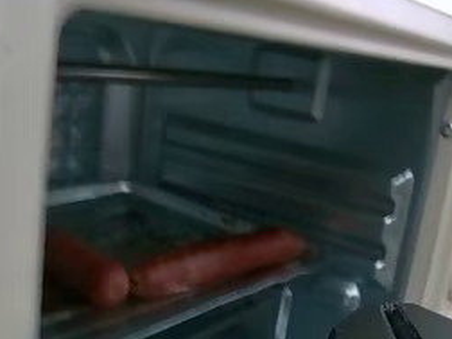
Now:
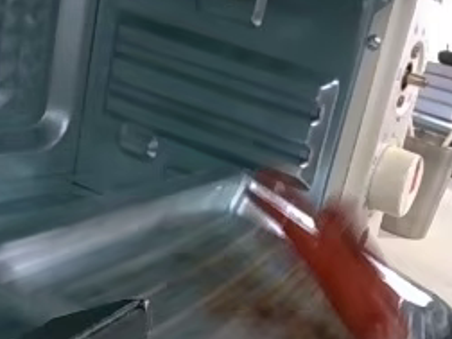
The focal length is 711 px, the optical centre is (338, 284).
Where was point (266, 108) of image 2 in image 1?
[335, 207]
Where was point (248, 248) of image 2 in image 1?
out of view
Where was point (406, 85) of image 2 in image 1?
out of view
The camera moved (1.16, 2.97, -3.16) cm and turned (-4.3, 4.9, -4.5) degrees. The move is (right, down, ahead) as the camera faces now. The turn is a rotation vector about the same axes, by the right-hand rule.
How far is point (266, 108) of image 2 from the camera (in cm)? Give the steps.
Same point in image 1: (335, 207)
Lens distortion: small
With the camera's turn undone = (335, 207) rotated by (4.3, -4.9, 4.5) degrees = (282, 150)
Disparity in y = 150 - 108 = 42 px
Pixels from centre = 150 - 284 = -134 px
Depth = (focal length * move down - pixels from centre * move ahead) / disparity = (711 * 2.97 - (-134) * (-3.16)) / 42 = (2111.67 - 423.44) / 42 = 1688.23 / 42 = 40.2 cm
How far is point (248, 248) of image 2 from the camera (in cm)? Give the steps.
Same point in image 1: out of view, so can't triangulate
Estimated depth ~ 35.2 cm
